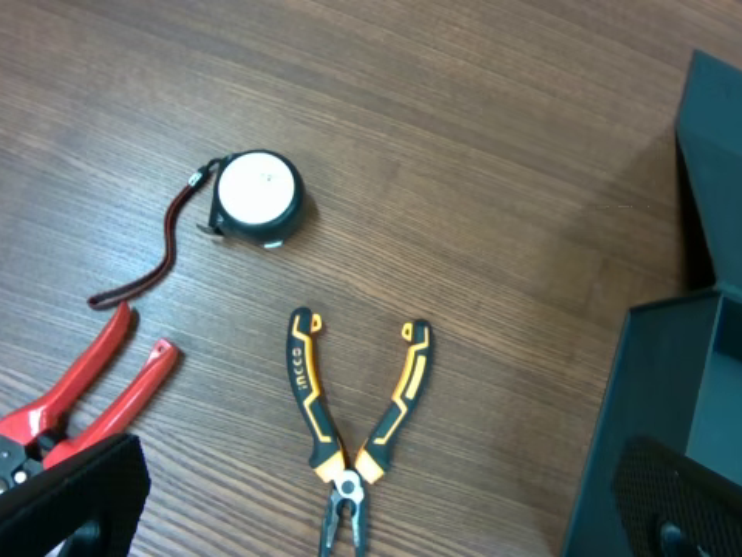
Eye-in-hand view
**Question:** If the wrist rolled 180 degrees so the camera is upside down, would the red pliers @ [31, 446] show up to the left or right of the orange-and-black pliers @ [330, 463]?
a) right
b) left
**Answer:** a

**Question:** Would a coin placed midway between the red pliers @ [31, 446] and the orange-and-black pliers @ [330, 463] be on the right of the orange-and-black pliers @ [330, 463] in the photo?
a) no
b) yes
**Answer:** a

